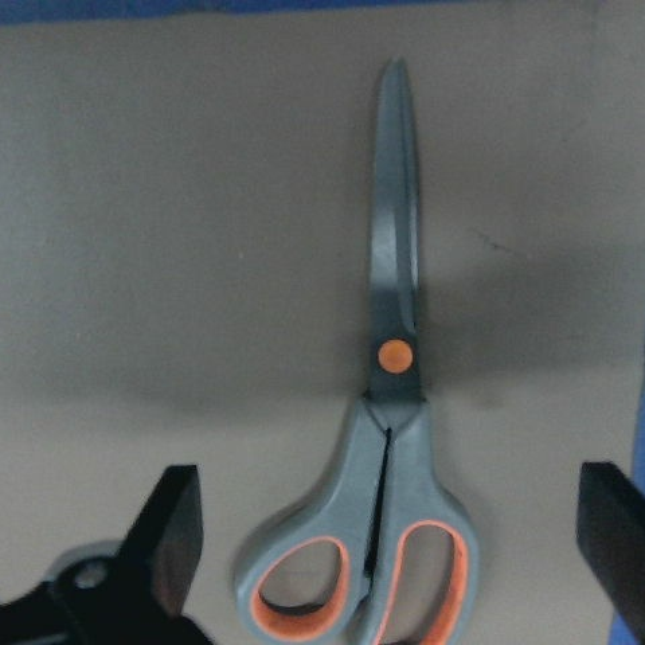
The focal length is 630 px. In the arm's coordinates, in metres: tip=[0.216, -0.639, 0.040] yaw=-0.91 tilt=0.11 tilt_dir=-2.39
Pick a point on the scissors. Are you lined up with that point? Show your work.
Scissors: at (394, 355)
Going straight down, the gripper lands at: (382, 407)
Gap right in the picture ≈ 0.004 m
Gap up in the picture ≈ 0.018 m
Picture right, in the arm's axes = (cos(yaw), sin(yaw)) = (cos(-0.91), sin(-0.91)) = (0.614, -0.790)
Picture up, in the arm's axes = (-sin(yaw), cos(yaw)) = (0.790, 0.614)
Move = gap right × picture right + gap up × picture up = 0.004 × (0.614, -0.790) + 0.018 × (0.790, 0.614) = (0.017, 0.008) m
Target = tip + move = (0.216, -0.639) + (0.017, 0.008) = (0.233, -0.631) m
Length of the move = √(0.017² + 0.008²) = 0.019 m
Lined up (within 0.02 m)? 0.019 < 0.02, so yes
